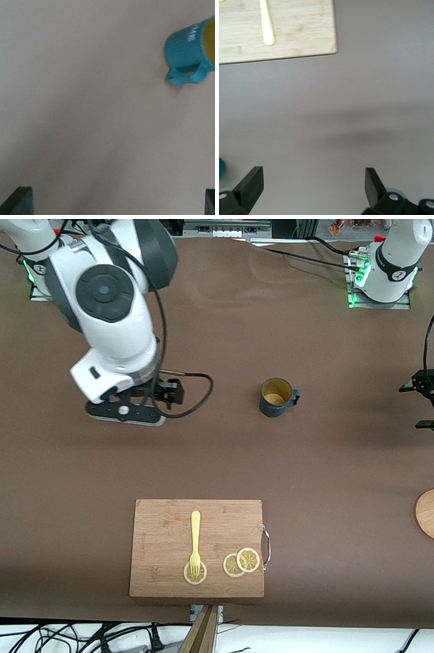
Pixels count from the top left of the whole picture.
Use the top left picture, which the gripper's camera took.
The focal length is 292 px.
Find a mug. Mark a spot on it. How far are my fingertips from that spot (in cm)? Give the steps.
Where the fingertips would meet: at (120, 193), depth ≈ 16.4 cm
Mug: at (203, 50), depth ≈ 40.1 cm
Ahead = object depth - fingertip depth = 40.1 - 16.4 = 23.7 cm
Right of the fingertips ≈ 10.0 cm
Down from the fingertips ≈ -10.7 cm
Distance = √(ahead² + right² + down²) = √(23.7² + 10.0² + (-10.7)²) = 27.9 cm
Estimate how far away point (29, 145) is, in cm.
36.9
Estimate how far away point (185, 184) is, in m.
0.483
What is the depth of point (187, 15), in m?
0.516
